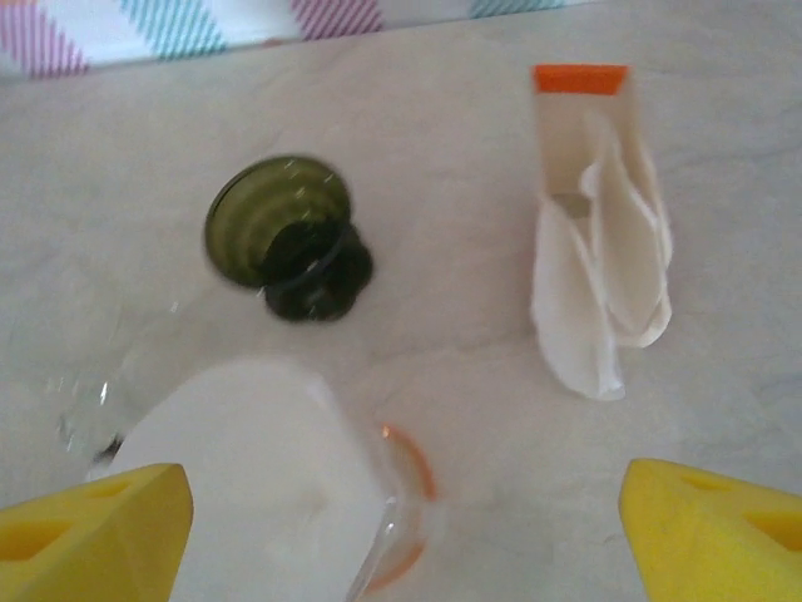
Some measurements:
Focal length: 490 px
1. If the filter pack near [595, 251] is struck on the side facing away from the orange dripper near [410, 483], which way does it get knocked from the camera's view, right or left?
left
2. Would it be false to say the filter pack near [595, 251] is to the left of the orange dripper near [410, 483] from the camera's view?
yes
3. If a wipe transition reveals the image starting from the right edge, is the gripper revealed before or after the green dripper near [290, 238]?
before
